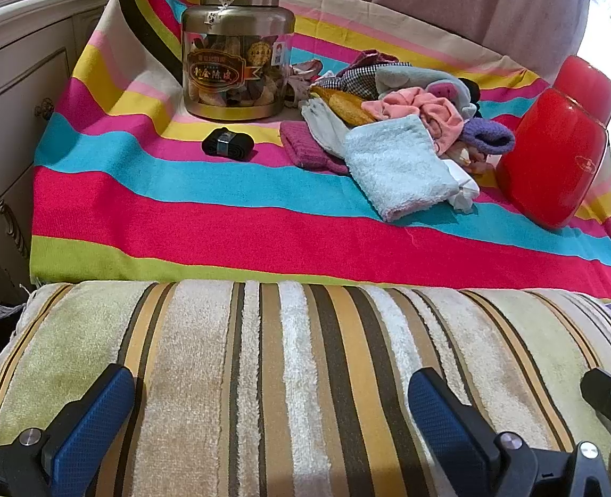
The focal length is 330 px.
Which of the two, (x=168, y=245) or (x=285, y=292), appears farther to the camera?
(x=168, y=245)

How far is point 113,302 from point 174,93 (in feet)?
1.103

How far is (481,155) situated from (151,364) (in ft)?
1.303

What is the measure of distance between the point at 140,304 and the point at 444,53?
0.770 meters

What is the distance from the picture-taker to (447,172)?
11.36 inches

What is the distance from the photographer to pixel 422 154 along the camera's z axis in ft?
0.992

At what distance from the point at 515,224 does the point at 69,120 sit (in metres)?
0.507

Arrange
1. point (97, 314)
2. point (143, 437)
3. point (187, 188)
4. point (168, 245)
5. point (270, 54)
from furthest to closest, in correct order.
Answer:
point (270, 54) > point (187, 188) > point (168, 245) > point (97, 314) > point (143, 437)

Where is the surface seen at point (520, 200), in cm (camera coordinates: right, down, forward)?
(28.5, -6.8, 36.3)

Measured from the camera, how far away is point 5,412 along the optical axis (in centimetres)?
7.7

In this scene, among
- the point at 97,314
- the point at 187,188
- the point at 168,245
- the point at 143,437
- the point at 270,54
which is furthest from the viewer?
the point at 270,54

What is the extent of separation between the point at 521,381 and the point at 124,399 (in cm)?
16.6

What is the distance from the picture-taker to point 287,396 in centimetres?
10.8

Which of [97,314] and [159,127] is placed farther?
[159,127]

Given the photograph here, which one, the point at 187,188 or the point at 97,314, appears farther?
the point at 187,188

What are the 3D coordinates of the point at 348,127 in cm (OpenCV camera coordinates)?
(5.2, -14.1, 36.4)

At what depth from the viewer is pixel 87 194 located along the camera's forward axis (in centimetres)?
21.6

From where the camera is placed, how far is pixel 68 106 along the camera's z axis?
0.242 metres

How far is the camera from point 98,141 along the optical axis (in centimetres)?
25.8

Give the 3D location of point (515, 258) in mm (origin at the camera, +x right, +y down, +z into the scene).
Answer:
(225, 6, 299)

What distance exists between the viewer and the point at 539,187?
33.5cm

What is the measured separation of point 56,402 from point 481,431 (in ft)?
0.481

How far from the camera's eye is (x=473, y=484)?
0.197ft
